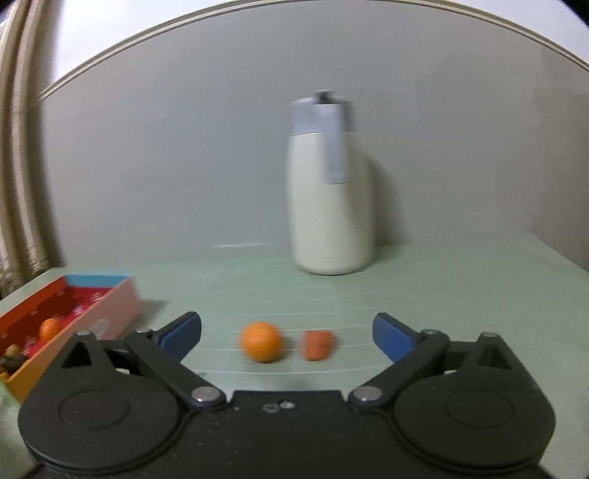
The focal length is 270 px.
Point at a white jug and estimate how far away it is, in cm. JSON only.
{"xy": [331, 206], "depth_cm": 37.1}
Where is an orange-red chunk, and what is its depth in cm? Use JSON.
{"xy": [317, 343], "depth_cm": 23.9}
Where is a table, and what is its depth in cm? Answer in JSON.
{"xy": [442, 295], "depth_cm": 31.2}
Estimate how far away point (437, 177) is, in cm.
46.7
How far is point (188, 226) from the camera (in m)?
0.55
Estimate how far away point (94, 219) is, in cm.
57.6
